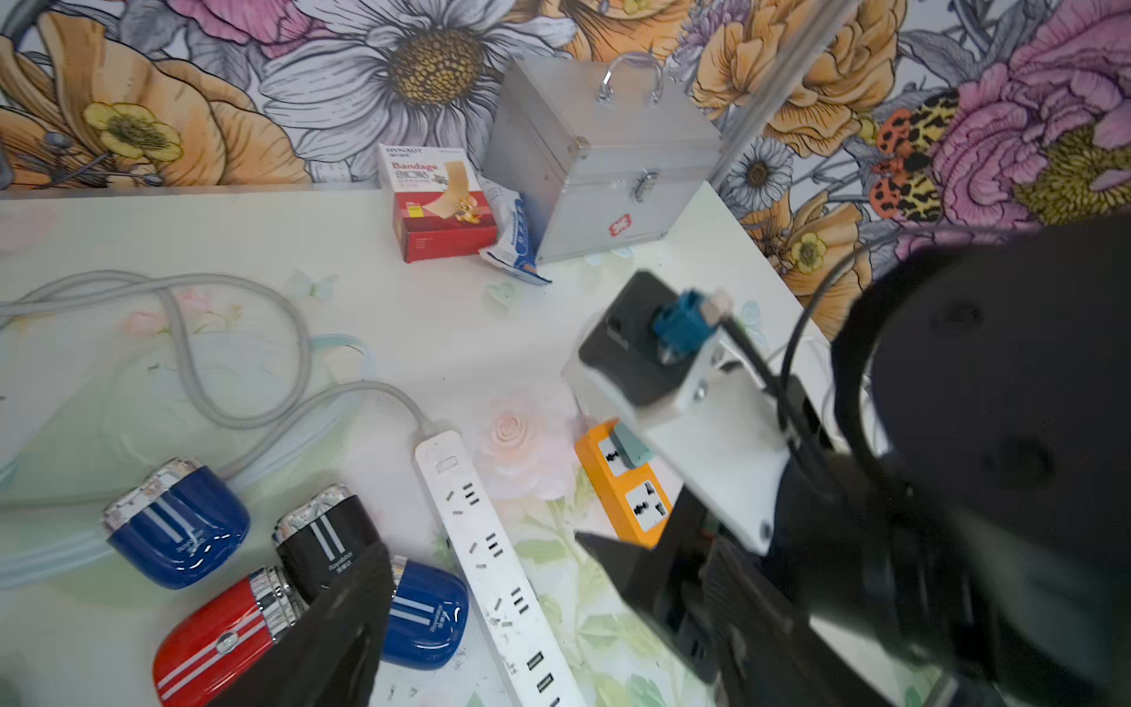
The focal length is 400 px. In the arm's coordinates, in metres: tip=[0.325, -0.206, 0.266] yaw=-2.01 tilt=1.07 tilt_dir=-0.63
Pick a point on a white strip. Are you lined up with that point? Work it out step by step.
White strip: at (465, 489)
Where the gripper would land if it went straight down: (447, 596)
Offset right in the picture ≈ 0.006 m
Offset up in the picture ≈ 0.071 m
Picture right, in the arm's axes = (cos(yaw), sin(yaw)) = (cos(-2.01), sin(-2.01)) = (-0.425, -0.905)
Picture up, in the arm's axes = (-sin(yaw), cos(yaw)) = (0.905, -0.425)
Move = offset right · picture right + offset up · picture up = 0.006 · (-0.425, -0.905) + 0.071 · (0.905, -0.425) = (0.062, -0.036) m
Target = tip + move = (0.325, -0.206) + (0.062, -0.036) = (0.387, -0.242) m
Length of the move = √(0.062² + (-0.036)²) = 0.072 m
Lined up (within 0.02 m)? 0.072 ≥ 0.02, so no
